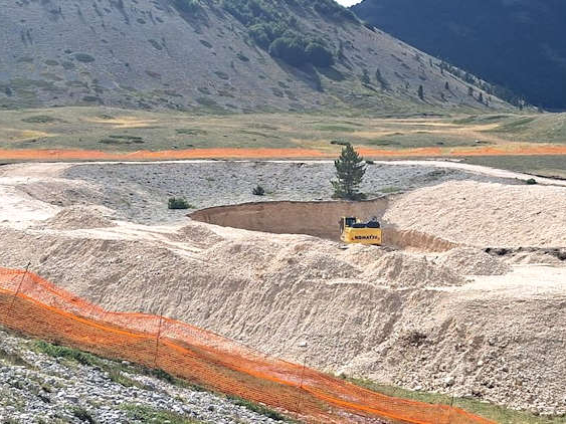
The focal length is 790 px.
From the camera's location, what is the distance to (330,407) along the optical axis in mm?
21342

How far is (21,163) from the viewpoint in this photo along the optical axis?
62.8m

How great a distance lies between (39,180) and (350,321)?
32993 mm

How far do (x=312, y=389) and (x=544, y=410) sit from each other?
21.7 ft

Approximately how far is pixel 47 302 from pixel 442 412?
53.8 feet

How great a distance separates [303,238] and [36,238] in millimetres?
11990

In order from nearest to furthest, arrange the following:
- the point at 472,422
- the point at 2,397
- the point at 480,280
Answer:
the point at 2,397 < the point at 472,422 < the point at 480,280

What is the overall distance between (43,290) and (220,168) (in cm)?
3185

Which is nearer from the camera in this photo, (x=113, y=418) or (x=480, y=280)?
(x=113, y=418)

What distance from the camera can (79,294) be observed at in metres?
31.6

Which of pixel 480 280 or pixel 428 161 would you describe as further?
pixel 428 161

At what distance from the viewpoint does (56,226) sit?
38960 mm

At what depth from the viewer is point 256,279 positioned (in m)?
30.5

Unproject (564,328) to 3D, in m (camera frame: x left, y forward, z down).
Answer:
(-8.84, 24.46, 3.65)

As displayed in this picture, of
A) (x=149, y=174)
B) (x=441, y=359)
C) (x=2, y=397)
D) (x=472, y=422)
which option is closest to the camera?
(x=2, y=397)

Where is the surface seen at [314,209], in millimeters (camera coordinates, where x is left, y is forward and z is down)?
(-2147, 54176, -172)

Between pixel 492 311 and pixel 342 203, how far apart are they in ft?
95.0

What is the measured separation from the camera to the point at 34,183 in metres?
52.7

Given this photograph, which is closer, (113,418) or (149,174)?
(113,418)

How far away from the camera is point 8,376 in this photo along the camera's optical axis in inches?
708

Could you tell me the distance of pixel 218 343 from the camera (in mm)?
27851

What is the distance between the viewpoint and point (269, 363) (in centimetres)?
2542

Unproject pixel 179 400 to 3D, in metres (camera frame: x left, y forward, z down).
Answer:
(2.53, 19.35, 4.60)
